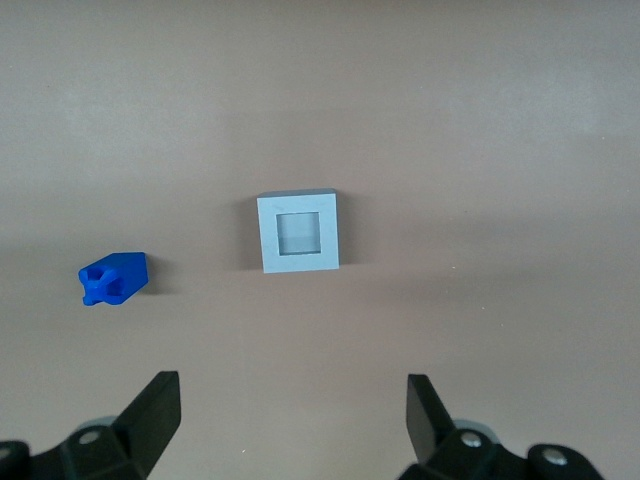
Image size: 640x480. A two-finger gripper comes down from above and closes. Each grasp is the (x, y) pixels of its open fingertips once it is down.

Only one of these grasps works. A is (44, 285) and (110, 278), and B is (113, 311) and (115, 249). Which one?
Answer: B

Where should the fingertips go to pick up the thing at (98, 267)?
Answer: [[99, 252], [120, 310]]

